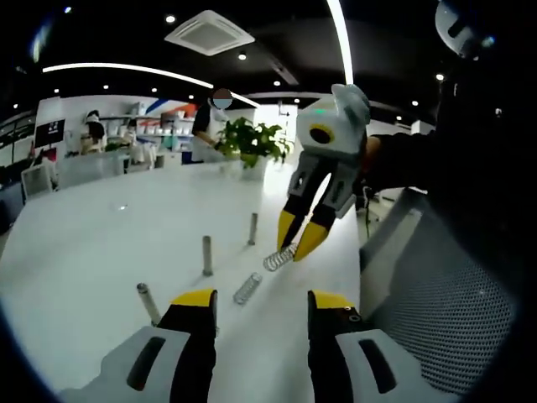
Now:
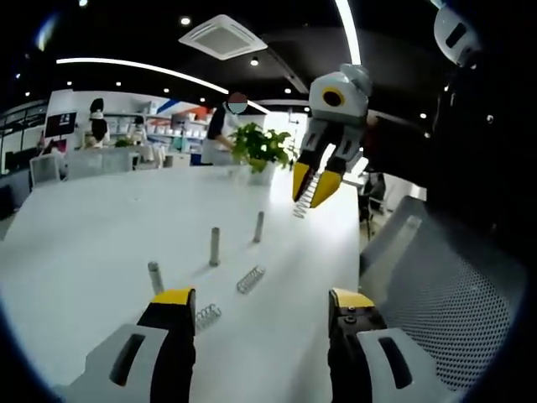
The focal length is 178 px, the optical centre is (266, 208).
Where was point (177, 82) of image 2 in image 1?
[164, 81]
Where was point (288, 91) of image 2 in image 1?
[277, 83]
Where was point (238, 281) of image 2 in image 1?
[235, 292]
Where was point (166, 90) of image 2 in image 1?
[154, 89]
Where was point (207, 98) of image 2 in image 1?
[196, 95]
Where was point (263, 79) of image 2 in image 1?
[252, 72]
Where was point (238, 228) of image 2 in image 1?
[232, 231]
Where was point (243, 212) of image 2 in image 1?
[236, 212]
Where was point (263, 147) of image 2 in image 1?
[254, 141]
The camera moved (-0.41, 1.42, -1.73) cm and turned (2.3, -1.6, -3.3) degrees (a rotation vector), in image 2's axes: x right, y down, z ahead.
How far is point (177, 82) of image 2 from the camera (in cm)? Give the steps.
Match in image 1: (164, 81)
Lens distortion: too large to triangulate
Estimated depth ≈ 322.1 cm
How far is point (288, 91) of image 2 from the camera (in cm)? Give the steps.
Match in image 1: (277, 83)
Lens distortion: too large to triangulate
Estimated depth ≈ 387.1 cm
